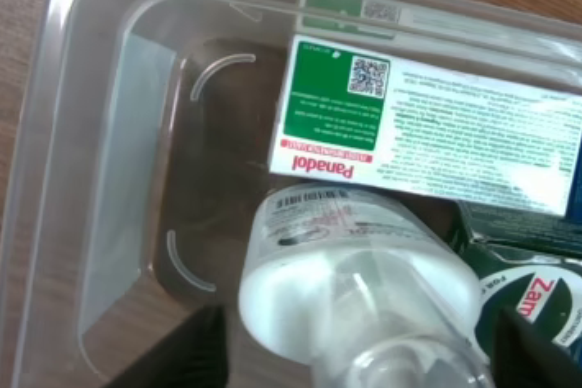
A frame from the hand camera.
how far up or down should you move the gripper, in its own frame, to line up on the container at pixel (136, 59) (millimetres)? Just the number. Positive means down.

-23

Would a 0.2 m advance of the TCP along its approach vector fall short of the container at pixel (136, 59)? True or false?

False.

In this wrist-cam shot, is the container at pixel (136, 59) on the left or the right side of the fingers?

left

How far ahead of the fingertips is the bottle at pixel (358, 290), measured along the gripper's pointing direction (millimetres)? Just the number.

20

